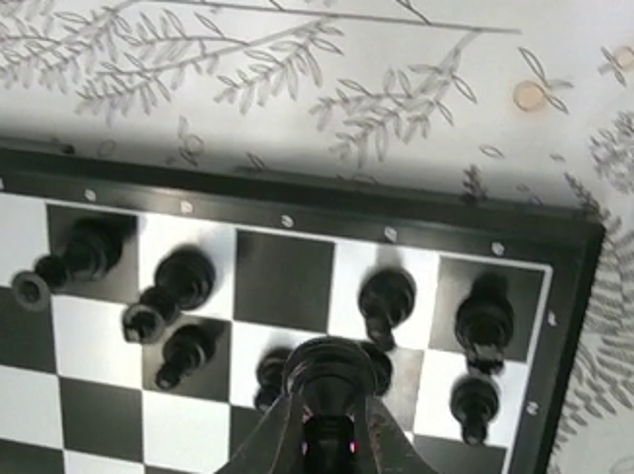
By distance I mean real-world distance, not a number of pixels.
Question: What's the as-the-crow-flies distance from the spot at pixel column 76, row 333 to the spot at pixel column 613, row 16? Tell me briefly.
Answer: 19.4 centimetres or so.

Question: What's the camera depth reading for the spot at pixel column 72, row 78? Answer in a sentence.
Answer: Its depth is about 25.0 centimetres.

Question: Please determine how far apart the spot at pixel column 72, row 78 and the spot at pixel column 430, row 364 are. Answer in a sentence.
Answer: My estimate is 14.6 centimetres.

Question: What's the distance from my viewpoint to the spot at pixel column 148, row 129? Answer in a sentence.
Answer: Its depth is about 25.0 centimetres.

Question: I'd like to know the distance between the spot at pixel column 368, row 272 and the spot at pixel column 185, row 348. Tell me briefly.
Answer: Approximately 6.4 centimetres.

Question: How far away does the spot at pixel column 185, row 348 sit from the point where this was shot? Answer in a sentence.
Answer: The depth is 24.5 centimetres.

Question: Is the camera more than 40 centimetres away from the spot at pixel column 613, row 16? True or false?
Answer: False.

